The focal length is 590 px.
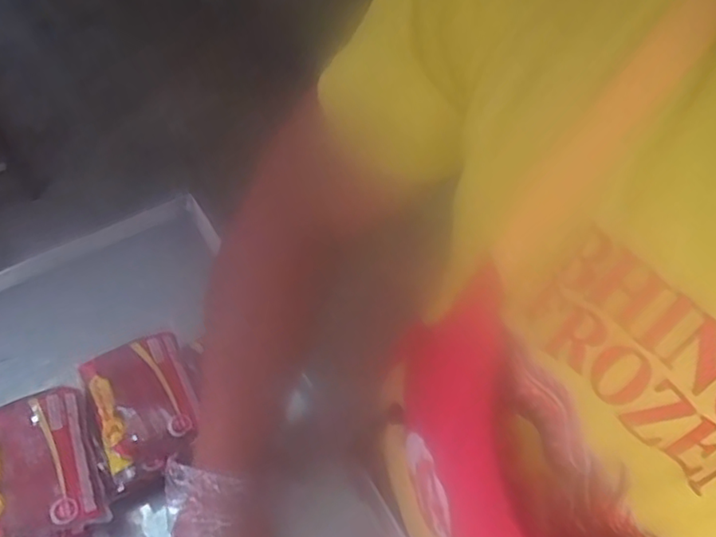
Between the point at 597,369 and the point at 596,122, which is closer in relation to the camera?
the point at 596,122

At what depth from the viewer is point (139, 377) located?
1.943 ft

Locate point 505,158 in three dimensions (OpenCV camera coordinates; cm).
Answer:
(6.9, -5.2, 28.0)

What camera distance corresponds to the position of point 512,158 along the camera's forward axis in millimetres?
277

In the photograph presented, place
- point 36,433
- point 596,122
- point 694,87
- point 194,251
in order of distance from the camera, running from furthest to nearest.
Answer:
1. point 194,251
2. point 36,433
3. point 596,122
4. point 694,87

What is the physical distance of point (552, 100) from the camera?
0.857 feet

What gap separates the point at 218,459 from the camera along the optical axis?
0.503 m

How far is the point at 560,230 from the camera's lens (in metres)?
0.268

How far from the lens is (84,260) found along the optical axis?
740 mm

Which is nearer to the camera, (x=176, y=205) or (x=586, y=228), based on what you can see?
(x=586, y=228)

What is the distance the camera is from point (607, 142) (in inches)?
9.70

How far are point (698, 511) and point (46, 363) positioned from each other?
0.667 meters

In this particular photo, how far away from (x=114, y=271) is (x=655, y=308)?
0.653 m

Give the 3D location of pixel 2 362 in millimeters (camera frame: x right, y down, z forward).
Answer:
(-402, 107, 672)

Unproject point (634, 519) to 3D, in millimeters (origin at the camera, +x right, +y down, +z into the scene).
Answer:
(131, 119, 282)

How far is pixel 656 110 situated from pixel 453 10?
12.1cm

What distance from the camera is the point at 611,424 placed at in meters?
0.277

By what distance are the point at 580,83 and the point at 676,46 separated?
0.039 m

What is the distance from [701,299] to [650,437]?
6.8cm

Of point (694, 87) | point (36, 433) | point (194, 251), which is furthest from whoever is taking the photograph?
point (194, 251)

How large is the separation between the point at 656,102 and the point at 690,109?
13 mm

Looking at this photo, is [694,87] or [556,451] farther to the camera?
[556,451]

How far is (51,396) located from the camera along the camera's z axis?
0.580 m
